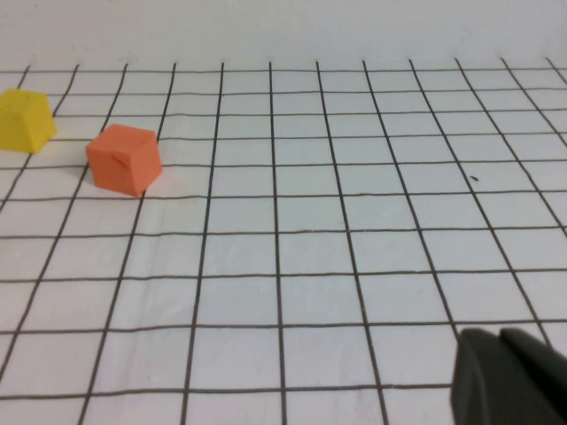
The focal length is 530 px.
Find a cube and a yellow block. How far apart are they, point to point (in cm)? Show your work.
Cube: at (125, 159), depth ~ 31.7 cm
Yellow block: at (22, 119), depth ~ 34.7 cm
Difference across the image ~ 8.0 cm
Depth difference = 34.7 - 31.7 = 3.0 cm
Distance = sqrt(difference across the image**2 + depth difference**2) = sqrt(8.0**2 + 3.0**2) = 8.5 cm
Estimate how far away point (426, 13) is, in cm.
44.2
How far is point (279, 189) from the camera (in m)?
0.339
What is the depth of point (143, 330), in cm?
26.0
